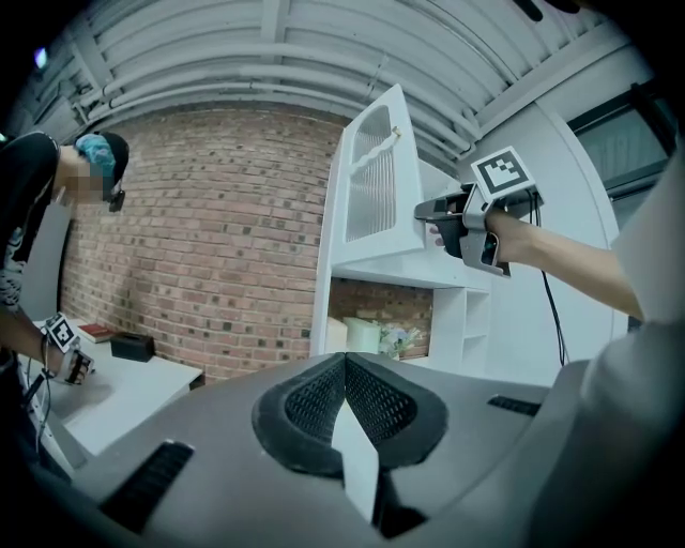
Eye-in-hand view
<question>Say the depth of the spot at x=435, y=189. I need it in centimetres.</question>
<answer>89.1 centimetres.</answer>
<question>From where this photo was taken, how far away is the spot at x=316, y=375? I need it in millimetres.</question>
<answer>78 millimetres.</answer>
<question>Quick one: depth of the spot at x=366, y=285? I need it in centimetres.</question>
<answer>86.9 centimetres.</answer>
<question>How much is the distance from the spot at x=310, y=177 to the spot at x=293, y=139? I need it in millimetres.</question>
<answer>329 millimetres.</answer>
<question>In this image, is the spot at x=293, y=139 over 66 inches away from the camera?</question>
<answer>No.</answer>
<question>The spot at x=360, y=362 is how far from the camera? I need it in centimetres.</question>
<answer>9.4 centimetres.</answer>
